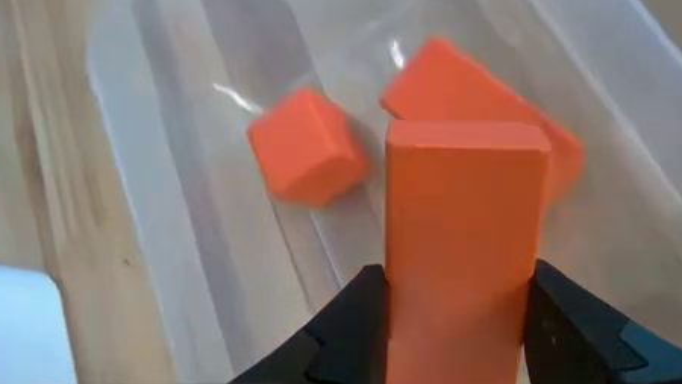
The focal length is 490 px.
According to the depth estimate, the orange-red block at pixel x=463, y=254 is 0.092 m from the camera.
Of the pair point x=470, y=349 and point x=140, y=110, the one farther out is point x=140, y=110.
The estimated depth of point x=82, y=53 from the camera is 0.305 m.
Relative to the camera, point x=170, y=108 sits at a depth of 0.264 m.
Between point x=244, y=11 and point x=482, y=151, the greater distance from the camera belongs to point x=244, y=11.
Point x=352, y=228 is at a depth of 0.203 m.
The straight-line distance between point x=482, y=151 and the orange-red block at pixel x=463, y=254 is 0.020 m.
